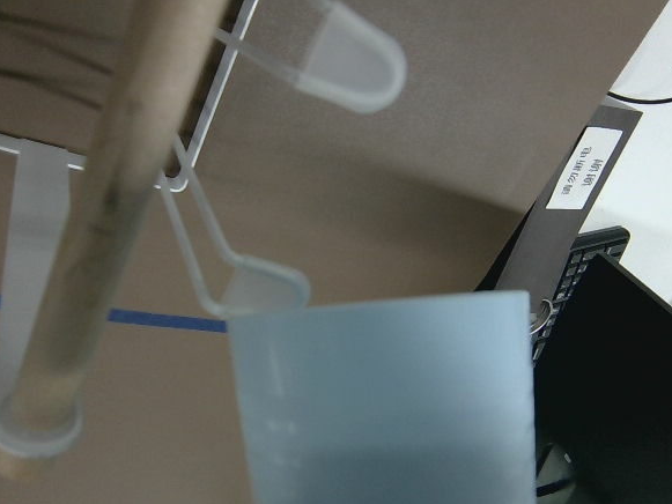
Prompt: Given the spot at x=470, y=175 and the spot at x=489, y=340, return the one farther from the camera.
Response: The spot at x=470, y=175 is farther.

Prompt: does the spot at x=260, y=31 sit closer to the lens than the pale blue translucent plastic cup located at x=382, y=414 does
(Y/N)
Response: N

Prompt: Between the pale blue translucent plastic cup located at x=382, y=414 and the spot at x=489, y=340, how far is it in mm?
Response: Around 26 millimeters, point to point.

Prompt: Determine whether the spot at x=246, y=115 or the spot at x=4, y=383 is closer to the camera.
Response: The spot at x=4, y=383, I think.

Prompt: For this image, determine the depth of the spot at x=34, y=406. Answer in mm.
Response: It's 120 millimeters away.

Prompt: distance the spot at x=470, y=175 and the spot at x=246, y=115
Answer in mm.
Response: They're about 168 millimeters apart.

